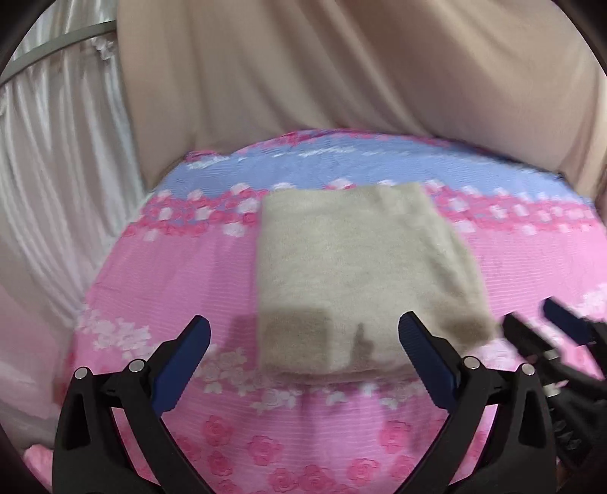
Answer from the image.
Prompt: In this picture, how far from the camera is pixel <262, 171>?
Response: 429 mm

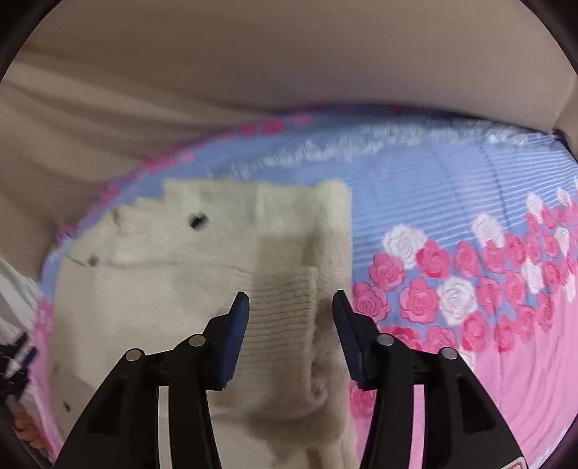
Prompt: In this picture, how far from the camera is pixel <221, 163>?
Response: 272 mm

